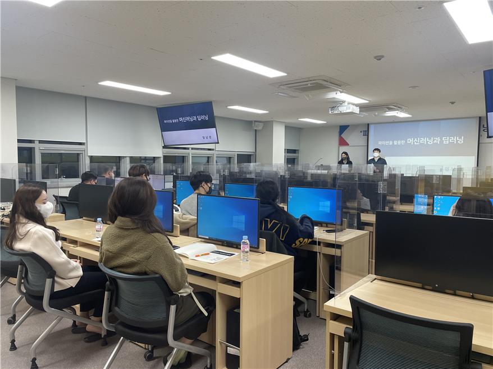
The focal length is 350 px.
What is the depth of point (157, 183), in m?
6.324
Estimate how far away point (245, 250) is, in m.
2.289
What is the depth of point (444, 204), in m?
3.410
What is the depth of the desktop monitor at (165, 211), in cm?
293.0
